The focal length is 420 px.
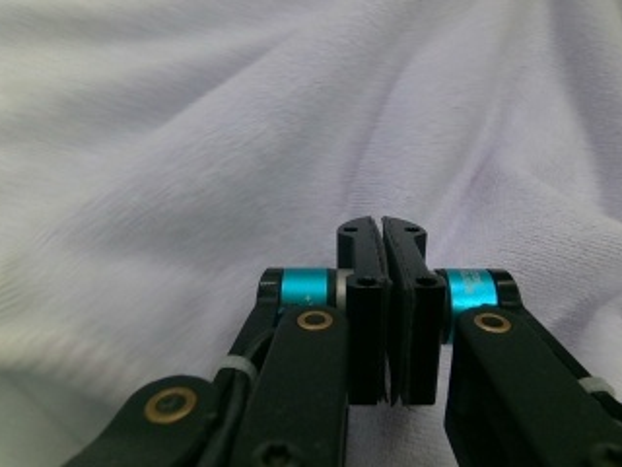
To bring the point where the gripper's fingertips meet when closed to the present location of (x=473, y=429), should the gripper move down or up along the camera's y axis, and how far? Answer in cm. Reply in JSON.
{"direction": "down", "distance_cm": 2.5}

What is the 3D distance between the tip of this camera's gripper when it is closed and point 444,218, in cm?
4.4

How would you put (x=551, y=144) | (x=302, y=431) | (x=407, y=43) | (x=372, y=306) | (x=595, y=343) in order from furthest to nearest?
(x=407, y=43), (x=551, y=144), (x=595, y=343), (x=372, y=306), (x=302, y=431)

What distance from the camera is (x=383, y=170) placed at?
15.1cm

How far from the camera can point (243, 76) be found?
0.167m

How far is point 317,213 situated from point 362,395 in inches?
2.73

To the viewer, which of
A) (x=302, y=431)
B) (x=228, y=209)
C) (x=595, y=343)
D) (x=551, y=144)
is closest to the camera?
(x=302, y=431)

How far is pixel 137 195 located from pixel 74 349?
5.1cm

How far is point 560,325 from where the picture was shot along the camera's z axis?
11.5 centimetres

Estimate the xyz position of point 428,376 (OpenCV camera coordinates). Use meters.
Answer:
(0.023, 0.028, 0.081)

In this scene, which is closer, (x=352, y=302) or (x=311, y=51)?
(x=352, y=302)

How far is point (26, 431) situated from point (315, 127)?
12.3cm

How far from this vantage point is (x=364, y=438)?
0.092m

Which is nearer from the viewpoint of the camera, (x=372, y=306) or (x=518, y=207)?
(x=372, y=306)

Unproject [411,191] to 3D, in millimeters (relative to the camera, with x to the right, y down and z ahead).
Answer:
(36, -15, 148)

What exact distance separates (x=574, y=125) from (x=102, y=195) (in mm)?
184

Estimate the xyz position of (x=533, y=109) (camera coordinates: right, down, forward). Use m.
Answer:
(0.095, -0.053, 0.173)

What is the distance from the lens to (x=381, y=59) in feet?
0.584

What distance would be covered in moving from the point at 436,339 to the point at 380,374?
13mm

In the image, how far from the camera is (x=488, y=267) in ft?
0.418

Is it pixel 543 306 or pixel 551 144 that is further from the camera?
pixel 551 144

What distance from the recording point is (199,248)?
0.435 feet

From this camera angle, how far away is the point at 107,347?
11.6cm

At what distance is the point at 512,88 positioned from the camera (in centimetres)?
17.9

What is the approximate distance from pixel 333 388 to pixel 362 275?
2.9cm

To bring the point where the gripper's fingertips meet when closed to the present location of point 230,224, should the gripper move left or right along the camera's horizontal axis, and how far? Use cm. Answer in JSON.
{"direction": "left", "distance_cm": 4.2}

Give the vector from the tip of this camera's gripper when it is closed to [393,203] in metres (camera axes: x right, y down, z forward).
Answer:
(0.012, -0.018, 0.032)
